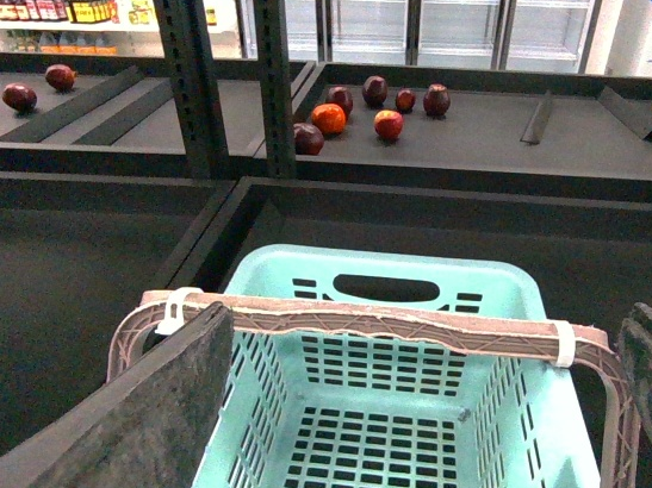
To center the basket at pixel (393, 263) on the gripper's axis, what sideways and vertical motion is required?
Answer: 0.2 in to the right and 8.2 in down
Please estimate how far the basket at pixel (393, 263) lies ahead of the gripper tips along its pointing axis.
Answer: 12.2 in
